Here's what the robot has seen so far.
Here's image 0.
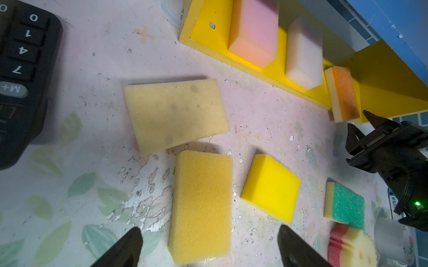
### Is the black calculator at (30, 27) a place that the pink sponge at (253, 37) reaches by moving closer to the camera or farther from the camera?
closer

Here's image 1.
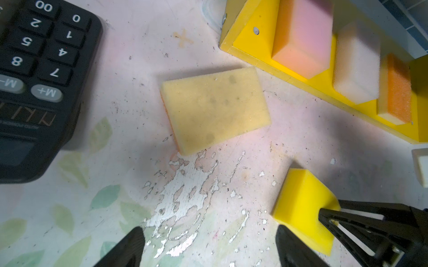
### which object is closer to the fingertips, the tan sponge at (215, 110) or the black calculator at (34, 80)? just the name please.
tan sponge

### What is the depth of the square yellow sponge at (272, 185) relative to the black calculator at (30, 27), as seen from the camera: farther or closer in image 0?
farther

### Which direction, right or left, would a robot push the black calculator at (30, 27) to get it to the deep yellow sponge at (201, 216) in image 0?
right

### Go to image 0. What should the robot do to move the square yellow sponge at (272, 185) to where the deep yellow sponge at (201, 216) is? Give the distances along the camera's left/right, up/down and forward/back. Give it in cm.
left: 10.4 / down: 1.9 / back: 5.5

